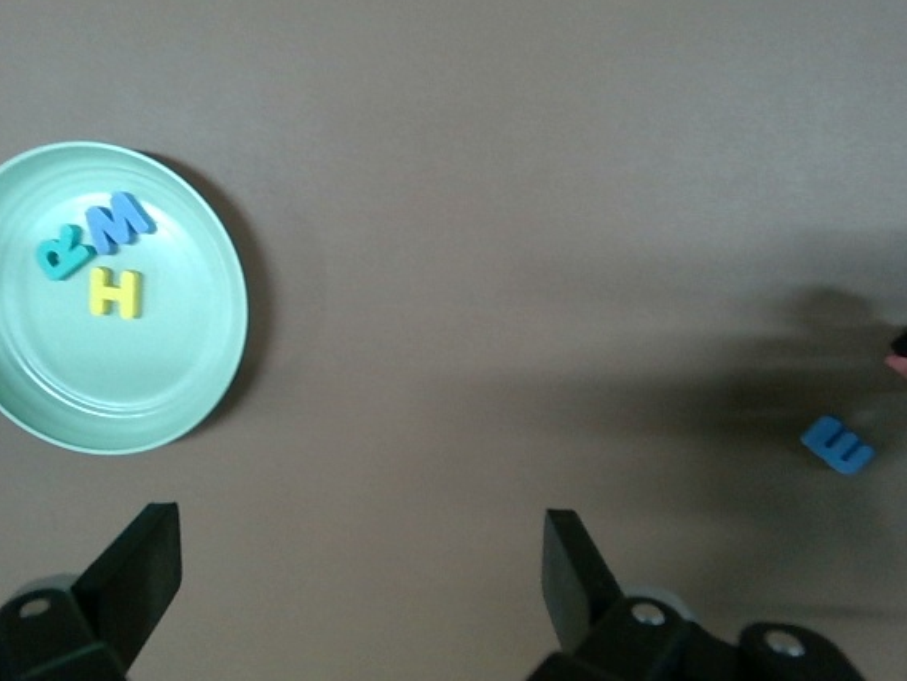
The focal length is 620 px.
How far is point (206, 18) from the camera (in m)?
0.379
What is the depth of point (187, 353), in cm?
40.7
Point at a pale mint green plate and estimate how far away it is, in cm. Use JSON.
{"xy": [107, 385], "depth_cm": 41.7}
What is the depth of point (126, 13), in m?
0.382
